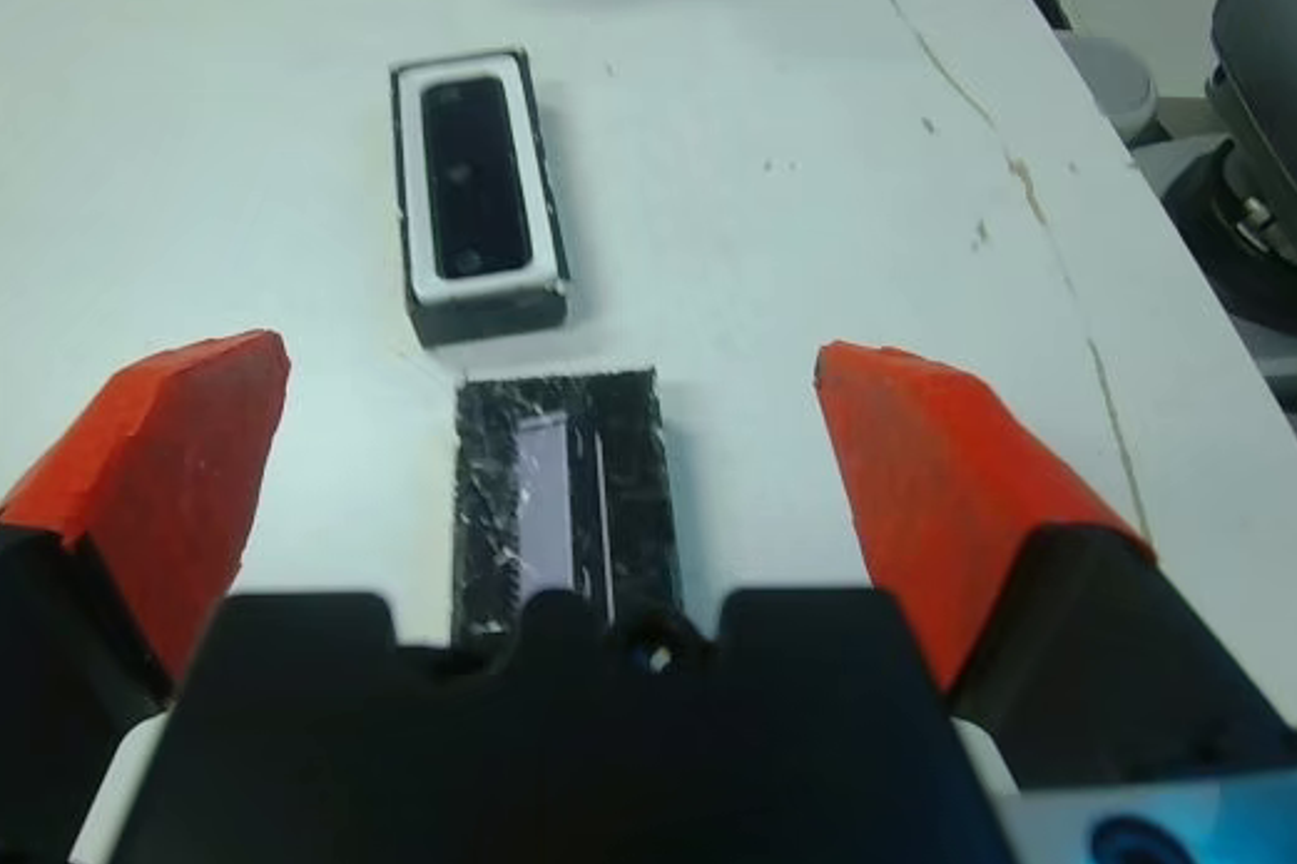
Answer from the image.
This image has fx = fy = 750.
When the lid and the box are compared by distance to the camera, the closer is the lid.
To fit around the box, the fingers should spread 5.0 cm.
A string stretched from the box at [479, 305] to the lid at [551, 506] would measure 8.0 cm.
